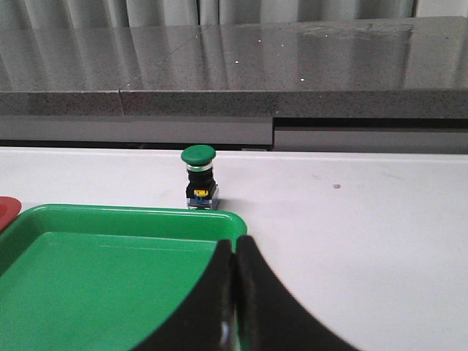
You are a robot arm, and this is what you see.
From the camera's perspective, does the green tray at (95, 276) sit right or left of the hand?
Left.

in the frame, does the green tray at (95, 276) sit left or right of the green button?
Left.

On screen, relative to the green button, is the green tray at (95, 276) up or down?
Down.

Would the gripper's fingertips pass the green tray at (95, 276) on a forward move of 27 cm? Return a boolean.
True

